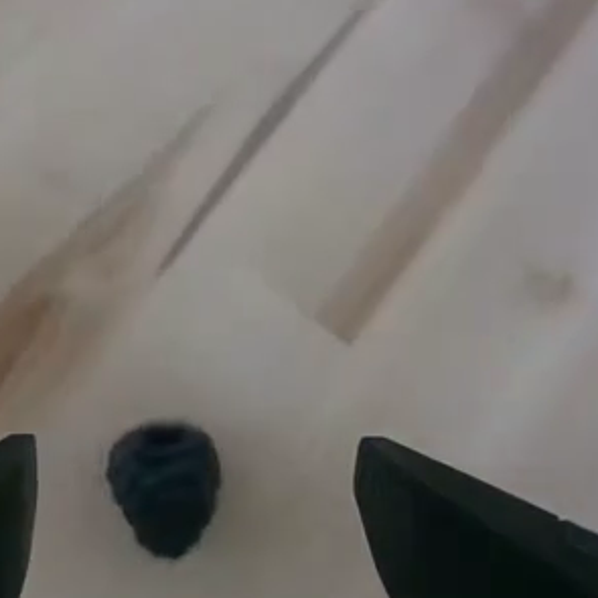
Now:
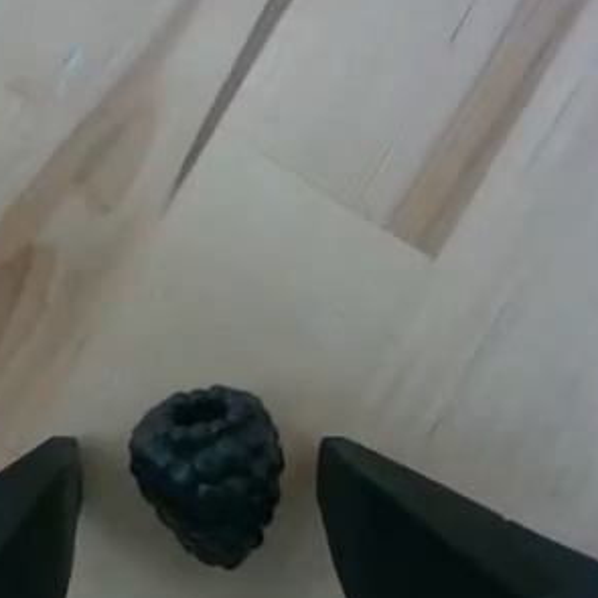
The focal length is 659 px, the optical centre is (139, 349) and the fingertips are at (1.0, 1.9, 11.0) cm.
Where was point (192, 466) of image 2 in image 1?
[157, 476]
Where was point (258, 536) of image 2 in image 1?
[197, 535]
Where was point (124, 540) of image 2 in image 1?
[92, 529]
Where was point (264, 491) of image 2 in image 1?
[206, 502]
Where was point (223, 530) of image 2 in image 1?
[174, 527]
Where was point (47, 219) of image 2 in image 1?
[66, 275]
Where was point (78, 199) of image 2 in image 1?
[91, 265]
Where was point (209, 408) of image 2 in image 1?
[172, 434]
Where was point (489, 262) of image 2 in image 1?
[388, 355]
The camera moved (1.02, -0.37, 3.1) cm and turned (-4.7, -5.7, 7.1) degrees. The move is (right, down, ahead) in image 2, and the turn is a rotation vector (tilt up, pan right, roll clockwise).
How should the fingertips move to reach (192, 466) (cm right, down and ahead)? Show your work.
Match in image 1: (157, 476)
Lens distortion: small
Without the rotation = (157, 476) rotated by (4.7, 5.7, -7.1) degrees = (234, 414)
Shift in y = 414 - 466 = -52 px
Pixels from centre = 414 - 349 = 65 px
Depth = (focal length * move down - pixels from centre * move ahead) / shift = (659 * (-0.37) - 65 * 3.1) / (-52) = (-243.83 - 201.5) / (-52) = -445.33 / (-52) = 8.6 cm
Right of the camera = (x - centre x) * depth / focal length = (192 - 139) * 8.6 / 659 = 0.7 cm
Down from the camera = (y - centre y) * depth / focal length = (466 - 349) * 8.6 / 659 = 1.5 cm
From the fingertips = (right, down, depth) - fingertips = (0.7, 1.5, 8.6) - (1.0, 1.9, 11.0) = (-0.3, -0.4, -2.4) cm
Between the fingers? maybe
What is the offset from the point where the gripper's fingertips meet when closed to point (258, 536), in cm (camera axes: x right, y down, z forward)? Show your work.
Match in image 1: (197, 535)
Lens distortion: small
Without the rotation = (197, 535) rotated by (4.7, 5.7, -7.1) degrees = (281, 468)
Shift in y = 468 - 536 = -68 px
Pixels from centre = 468 - 349 = 119 px
Depth = (focal length * move down - pixels from centre * move ahead) / shift = (659 * (-0.37) - 119 * 3.1) / (-68) = (-243.83 - 368.9) / (-68) = -612.73 / (-68) = 9.0 cm
Right of the camera = (x - centre x) * depth / focal length = (258 - 139) * 9.0 / 659 = 1.6 cm
Down from the camera = (y - centre y) * depth / focal length = (536 - 349) * 9.0 / 659 = 2.6 cm
From the fingertips = (right, down, depth) - fingertips = (1.6, 2.6, 9.0) - (1.0, 1.9, 11.0) = (0.6, 0.7, -2.0) cm
Between the fingers? yes
